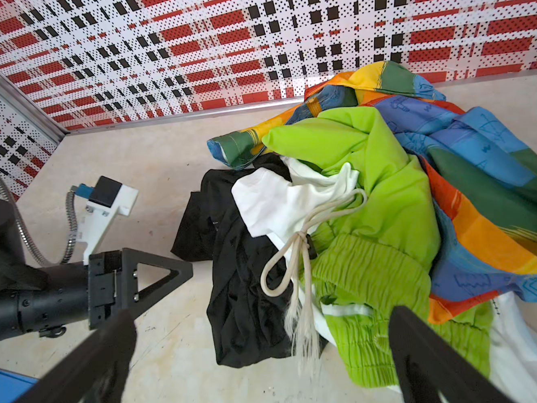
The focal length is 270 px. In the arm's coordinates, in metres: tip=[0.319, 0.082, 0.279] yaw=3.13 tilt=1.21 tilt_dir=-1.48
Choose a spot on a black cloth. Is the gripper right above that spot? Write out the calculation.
Black cloth: at (245, 315)
Going straight down, the gripper lands at: (332, 394)
Gap right in the image ≈ -0.084 m
Gap up in the image ≈ 0.068 m
Image right, in the arm's axes = (cos(yaw), sin(yaw)) = (cos(3.13), sin(3.13)) = (-1.000, 0.012)
Image up, in the arm's axes = (-sin(yaw), cos(yaw)) = (-0.012, -1.000)
Move = gap right × image right + gap up × image up = -0.084 × (-1.000, 0.012) + 0.068 × (-0.012, -1.000) = (0.083, -0.069) m
Goal = tip + move = (0.319, 0.082) + (0.083, -0.069) = (0.402, 0.013) m
Length of the move = √(0.083² + (-0.069)²) = 0.108 m
Lined up (within 0.02 m)? 0.108 ≥ 0.02, so no
